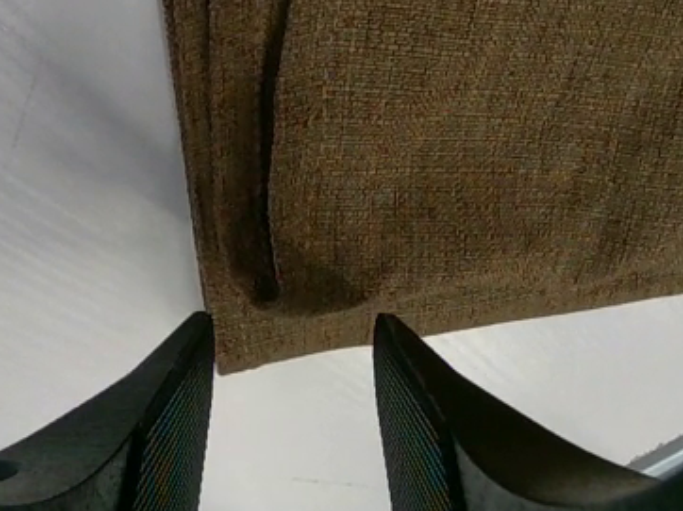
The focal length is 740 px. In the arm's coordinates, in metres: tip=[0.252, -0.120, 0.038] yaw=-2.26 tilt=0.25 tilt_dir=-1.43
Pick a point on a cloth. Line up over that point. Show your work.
Cloth: at (529, 49)
Spot straight below the gripper: (281, 286)
Gap right in the picture ~ 0.049 m
Gap up in the picture ~ 0.048 m
Picture right, in the arm's axes = (cos(yaw), sin(yaw)) = (cos(-2.26), sin(-2.26)) = (-0.636, -0.772)
Picture up, in the arm's axes = (-sin(yaw), cos(yaw)) = (0.772, -0.636)
Move = gap right * picture right + gap up * picture up = 0.049 * (-0.636, -0.772) + 0.048 * (0.772, -0.636) = (0.006, -0.068) m
Goal = tip + move = (0.252, -0.120) + (0.006, -0.068) = (0.258, -0.188) m
Distance to move = sqrt(0.006**2 + (-0.068)**2) = 0.068 m
Lined up to begin with (within 0.02 m)? 0.068 >= 0.02, so no
